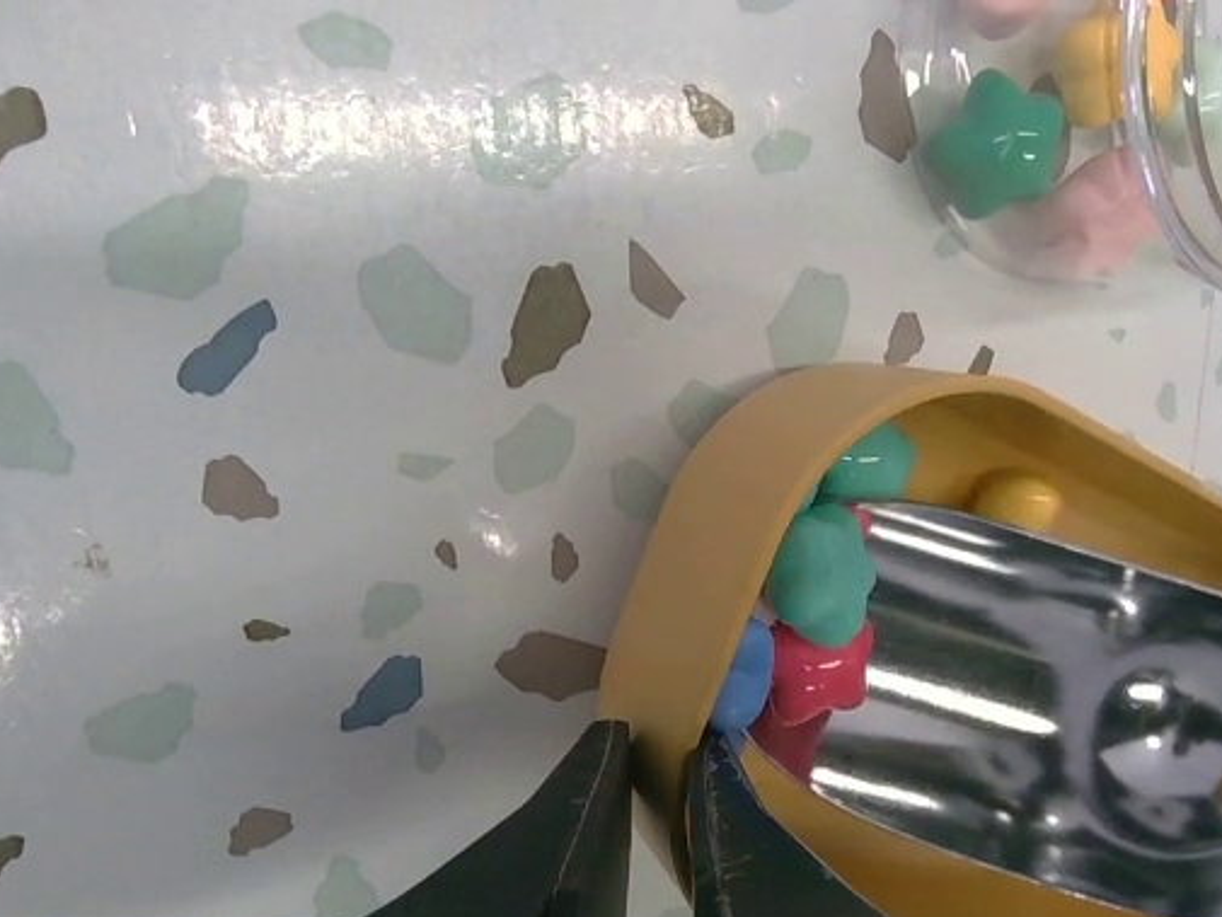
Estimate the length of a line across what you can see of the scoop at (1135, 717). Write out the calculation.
Physical size: about 5.7 cm
Edge pixels: (1081, 893), (1178, 581)
Apparent size = sqrt((1178 - 1081)^2 + (893 - 581)^2) = 327 px
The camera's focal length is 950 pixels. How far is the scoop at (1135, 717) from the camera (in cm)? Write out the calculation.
Distance = focal length * physical size / apparent size = 950 * 5.7 / 327 = 16.6 cm
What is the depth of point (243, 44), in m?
0.121
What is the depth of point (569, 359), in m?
0.153
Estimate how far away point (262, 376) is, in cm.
13.3
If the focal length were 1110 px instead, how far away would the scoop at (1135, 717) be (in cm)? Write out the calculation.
Distance = focal length * physical size / apparent size = 1110 * 5.7 / 327 = 19.3 cm
